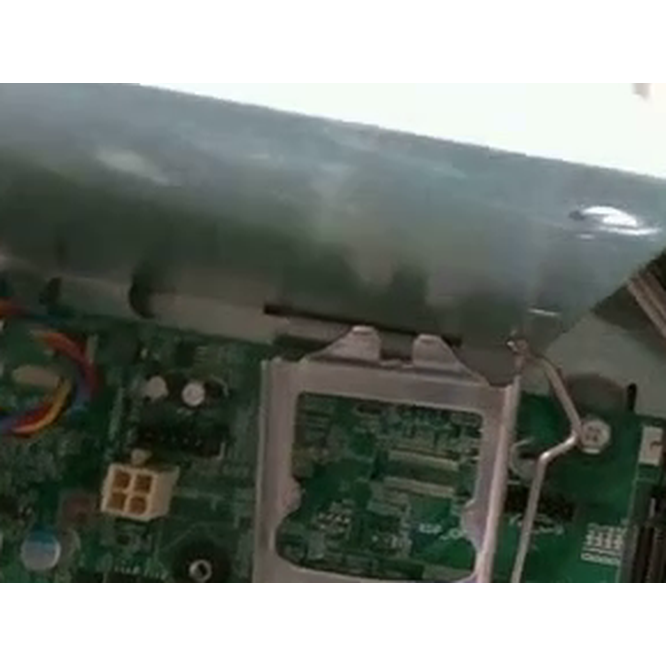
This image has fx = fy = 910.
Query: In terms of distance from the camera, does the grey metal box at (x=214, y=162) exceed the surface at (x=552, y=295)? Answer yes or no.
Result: no
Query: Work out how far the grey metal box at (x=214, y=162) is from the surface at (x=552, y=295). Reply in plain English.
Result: ~4.8 cm
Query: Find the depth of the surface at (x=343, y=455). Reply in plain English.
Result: 19.7 cm or so.
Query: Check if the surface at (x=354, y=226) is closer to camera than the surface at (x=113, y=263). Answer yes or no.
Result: yes
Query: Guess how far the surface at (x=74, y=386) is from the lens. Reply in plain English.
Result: Depth: 17.1 cm.
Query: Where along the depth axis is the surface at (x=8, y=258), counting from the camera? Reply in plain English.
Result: Roughly 21.2 cm from the viewpoint.
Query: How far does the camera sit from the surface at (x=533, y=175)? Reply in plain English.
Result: It's 5.9 cm away.
